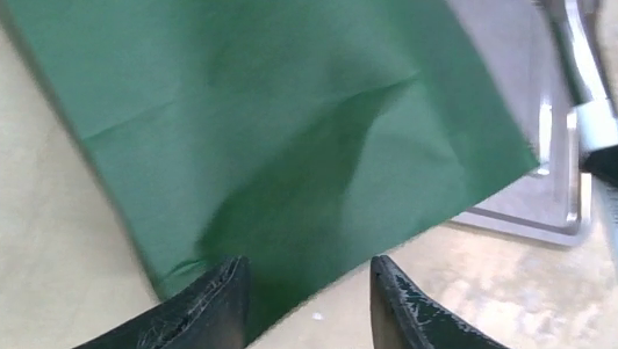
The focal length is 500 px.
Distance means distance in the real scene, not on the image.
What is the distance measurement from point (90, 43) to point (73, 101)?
0.025m

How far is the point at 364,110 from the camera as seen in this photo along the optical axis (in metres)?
0.219

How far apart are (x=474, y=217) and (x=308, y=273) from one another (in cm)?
28.3

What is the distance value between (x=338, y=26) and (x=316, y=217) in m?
0.086

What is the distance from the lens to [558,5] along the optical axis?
1.045 ft

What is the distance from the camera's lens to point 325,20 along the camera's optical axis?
0.732 ft

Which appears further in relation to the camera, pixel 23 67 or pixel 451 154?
pixel 23 67

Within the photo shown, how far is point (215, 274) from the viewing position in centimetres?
12.5

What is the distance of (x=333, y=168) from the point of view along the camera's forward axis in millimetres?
211

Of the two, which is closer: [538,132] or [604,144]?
[604,144]

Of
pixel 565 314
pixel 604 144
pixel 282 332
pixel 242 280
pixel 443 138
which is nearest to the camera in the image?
pixel 242 280

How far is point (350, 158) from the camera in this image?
0.212m

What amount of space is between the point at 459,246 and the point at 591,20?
0.681ft

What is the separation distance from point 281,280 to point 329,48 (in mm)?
103

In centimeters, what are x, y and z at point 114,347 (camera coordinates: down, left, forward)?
(2.8, 3.1, 8.1)

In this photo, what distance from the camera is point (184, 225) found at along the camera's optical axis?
21.4 cm

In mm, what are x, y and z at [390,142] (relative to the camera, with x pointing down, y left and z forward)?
(-14, -36, 218)

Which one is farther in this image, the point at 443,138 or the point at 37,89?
the point at 37,89

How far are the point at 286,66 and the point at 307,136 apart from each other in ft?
0.107

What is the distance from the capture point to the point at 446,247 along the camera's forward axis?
426 millimetres

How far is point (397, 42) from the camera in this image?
0.756 ft

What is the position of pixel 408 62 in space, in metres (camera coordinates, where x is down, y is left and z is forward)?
(-0.052, -0.046, 0.230)

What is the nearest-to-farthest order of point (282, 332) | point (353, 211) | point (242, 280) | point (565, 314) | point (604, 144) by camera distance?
point (242, 280)
point (353, 211)
point (604, 144)
point (282, 332)
point (565, 314)
